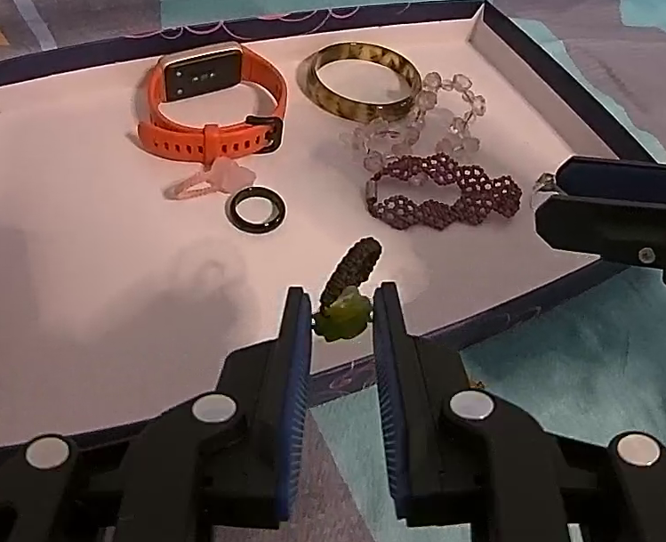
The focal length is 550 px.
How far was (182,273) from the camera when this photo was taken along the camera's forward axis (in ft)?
0.65

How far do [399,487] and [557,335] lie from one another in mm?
151

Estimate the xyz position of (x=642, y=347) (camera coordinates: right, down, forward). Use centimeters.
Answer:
(13.0, 3.8, 20.5)

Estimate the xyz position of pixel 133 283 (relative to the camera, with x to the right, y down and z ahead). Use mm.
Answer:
(-73, 7, 193)

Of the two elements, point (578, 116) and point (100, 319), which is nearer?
point (100, 319)

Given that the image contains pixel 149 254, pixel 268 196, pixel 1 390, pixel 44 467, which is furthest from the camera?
pixel 268 196

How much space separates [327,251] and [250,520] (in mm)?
147

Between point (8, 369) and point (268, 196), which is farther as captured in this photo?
point (268, 196)

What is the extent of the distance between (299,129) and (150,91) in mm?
73

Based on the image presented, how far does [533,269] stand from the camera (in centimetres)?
22.2

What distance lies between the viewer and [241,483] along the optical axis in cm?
7.4

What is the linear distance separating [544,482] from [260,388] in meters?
0.05

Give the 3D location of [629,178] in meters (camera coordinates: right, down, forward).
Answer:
(0.097, -0.026, 0.158)

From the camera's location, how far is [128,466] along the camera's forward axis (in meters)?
0.07

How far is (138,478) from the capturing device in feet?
0.23

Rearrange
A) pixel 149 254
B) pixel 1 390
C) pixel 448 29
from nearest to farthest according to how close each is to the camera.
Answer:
pixel 1 390 < pixel 149 254 < pixel 448 29

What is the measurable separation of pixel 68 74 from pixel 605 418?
0.28 m

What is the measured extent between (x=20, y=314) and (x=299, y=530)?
12.1 cm

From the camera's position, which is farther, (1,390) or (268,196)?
(268,196)

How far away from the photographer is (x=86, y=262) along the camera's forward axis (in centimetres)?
19.4

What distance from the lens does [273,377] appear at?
0.09m

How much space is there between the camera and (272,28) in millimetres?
263

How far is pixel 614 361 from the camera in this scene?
0.657ft
